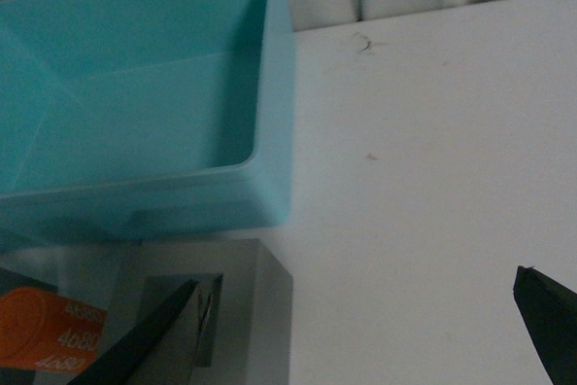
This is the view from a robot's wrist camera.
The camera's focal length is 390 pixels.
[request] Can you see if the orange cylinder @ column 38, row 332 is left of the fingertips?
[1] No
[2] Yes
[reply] [2]
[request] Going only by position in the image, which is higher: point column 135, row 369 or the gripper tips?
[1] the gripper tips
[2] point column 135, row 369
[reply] [1]
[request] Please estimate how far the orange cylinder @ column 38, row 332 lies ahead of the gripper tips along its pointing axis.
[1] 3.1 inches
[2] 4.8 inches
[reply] [1]
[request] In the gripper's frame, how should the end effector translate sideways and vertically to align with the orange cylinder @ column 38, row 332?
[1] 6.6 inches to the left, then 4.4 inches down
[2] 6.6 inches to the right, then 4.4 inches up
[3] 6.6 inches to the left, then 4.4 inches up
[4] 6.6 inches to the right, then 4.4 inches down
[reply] [1]
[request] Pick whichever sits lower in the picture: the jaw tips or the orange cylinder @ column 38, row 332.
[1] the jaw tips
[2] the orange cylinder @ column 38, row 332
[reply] [2]
